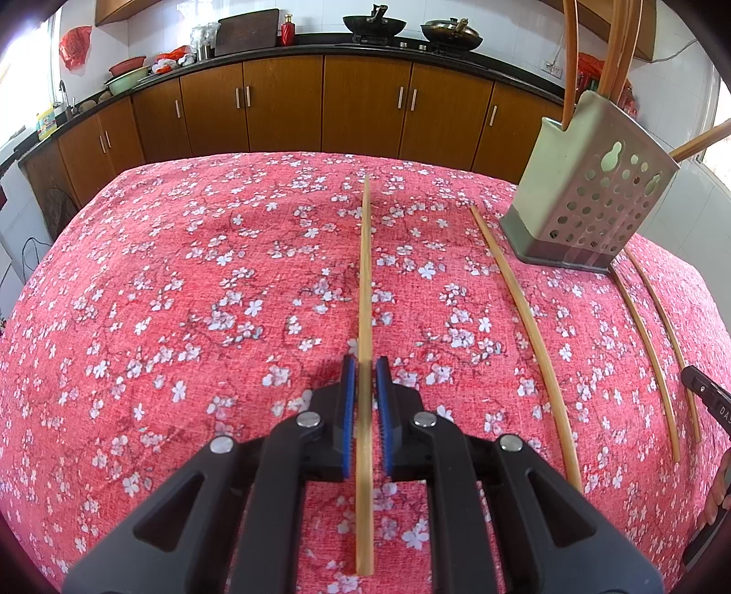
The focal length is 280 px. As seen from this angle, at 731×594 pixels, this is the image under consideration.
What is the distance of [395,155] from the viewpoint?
4.091ft

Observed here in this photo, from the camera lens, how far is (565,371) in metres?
0.134

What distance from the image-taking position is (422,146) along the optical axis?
3.922 ft

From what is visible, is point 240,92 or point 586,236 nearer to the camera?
point 586,236

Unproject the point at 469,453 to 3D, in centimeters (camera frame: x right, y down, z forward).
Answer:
(2.8, 4.1, 6.3)

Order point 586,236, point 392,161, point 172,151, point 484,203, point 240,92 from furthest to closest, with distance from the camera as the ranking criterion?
1. point 172,151
2. point 240,92
3. point 392,161
4. point 484,203
5. point 586,236

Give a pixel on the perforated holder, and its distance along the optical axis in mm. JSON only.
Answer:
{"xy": [589, 201], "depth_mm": 145}

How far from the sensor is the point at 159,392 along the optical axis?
0.351ft

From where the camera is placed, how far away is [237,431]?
0.104 m

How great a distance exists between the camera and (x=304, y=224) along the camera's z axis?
7.63 inches

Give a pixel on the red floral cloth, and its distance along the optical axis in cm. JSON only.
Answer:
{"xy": [183, 320], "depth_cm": 13.4}

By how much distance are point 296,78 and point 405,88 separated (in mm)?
490

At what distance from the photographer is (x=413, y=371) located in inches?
5.17

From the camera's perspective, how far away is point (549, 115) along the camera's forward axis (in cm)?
93.3

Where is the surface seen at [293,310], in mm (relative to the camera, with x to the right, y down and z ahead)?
(-37, 6, 146)

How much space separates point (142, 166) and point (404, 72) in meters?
1.130

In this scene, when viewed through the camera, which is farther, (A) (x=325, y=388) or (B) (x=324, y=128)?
(B) (x=324, y=128)

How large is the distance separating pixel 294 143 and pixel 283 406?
54.77 inches

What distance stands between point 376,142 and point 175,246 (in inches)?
49.59
